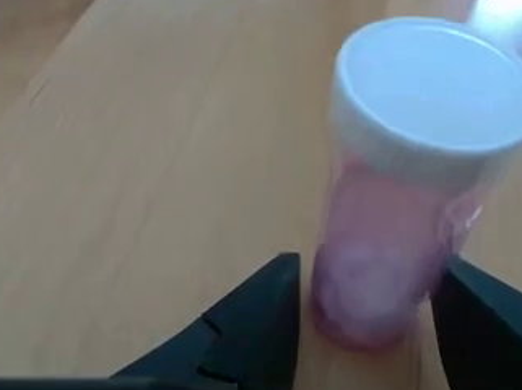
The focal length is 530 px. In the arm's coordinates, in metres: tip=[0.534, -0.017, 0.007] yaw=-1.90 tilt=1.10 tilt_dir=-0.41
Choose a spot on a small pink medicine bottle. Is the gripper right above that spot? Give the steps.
Small pink medicine bottle: pixel (421, 186)
Going straight down, the gripper lands at: (368, 281)
Offset right in the picture ≈ -0.002 m
Offset up in the picture ≈ -0.012 m, ignoring height (the point only appears above the landing spot because of the viewpoint)
Picture right, in the arm's axes = (cos(yaw), sin(yaw)) = (cos(-1.90), sin(-1.90)) = (-0.323, -0.946)
Picture up, in the arm's axes = (-sin(yaw), cos(yaw)) = (0.946, -0.323)
Move = offset right · picture right + offset up · picture up = -0.002 · (-0.323, -0.946) + (-0.012) · (0.946, -0.323) = (-0.011, 0.006) m
Goal = tip + move = (0.534, -0.017) + (-0.011, 0.006) = (0.523, -0.011) m
Length of the move = √((-0.011)² + 0.006²) = 0.013 m
Lined up (within 0.02 m)? 0.013 < 0.02, so yes
